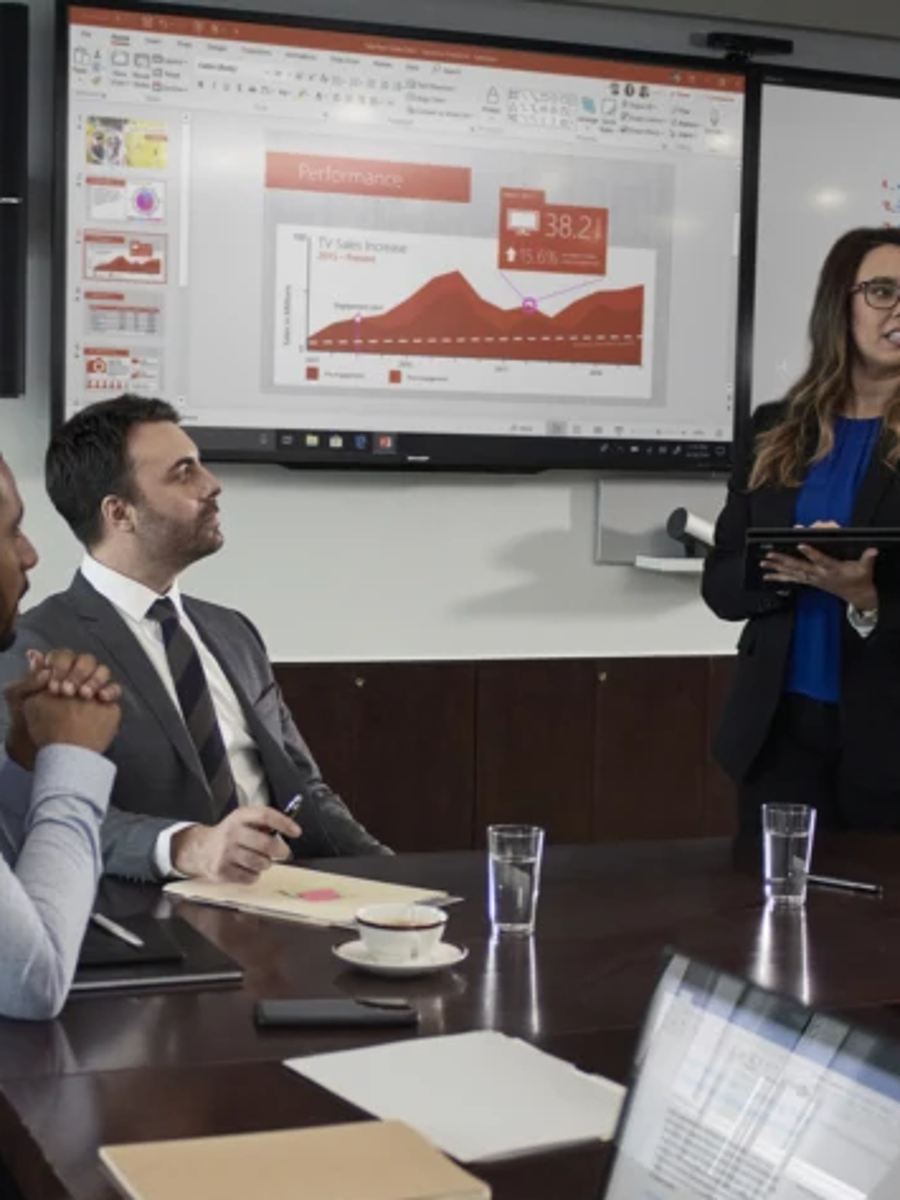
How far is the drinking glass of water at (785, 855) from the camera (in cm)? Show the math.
Edges: (788, 802), (783, 906)
Actual span ≈ 13.2 cm
Span in the image = sqrt((788 - 783)^2 + (906 - 802)^2) = 104 px
Focal length ≈ 1870 px
Distance = focal length * actual span / span in the image = 1870 * 13.2 / 104 = 237.3 cm
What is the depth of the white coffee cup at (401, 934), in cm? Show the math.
Edges: (354, 921), (447, 921)
Actual span ≈ 10.0 cm
Span in the image = 447 - 354 = 93 px
Distance = focal length * actual span / span in the image = 1870 * 10.0 / 93 = 201.1 cm
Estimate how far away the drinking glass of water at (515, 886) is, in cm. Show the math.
Edges: (516, 823), (511, 935)
Actual span ≈ 13.2 cm
Span in the image = sqrt((516 - 511)^2 + (935 - 823)^2) = 112 px
Distance = focal length * actual span / span in the image = 1870 * 13.2 / 112 = 220.4 cm
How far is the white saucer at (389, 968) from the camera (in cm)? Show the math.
Edges: (333, 953), (466, 956)
Actual span ≈ 14.4 cm
Span in the image = sqrt((466 - 333)^2 + (956 - 953)^2) = 133 px
Distance = focal length * actual span / span in the image = 1870 * 14.4 / 133 = 202.5 cm
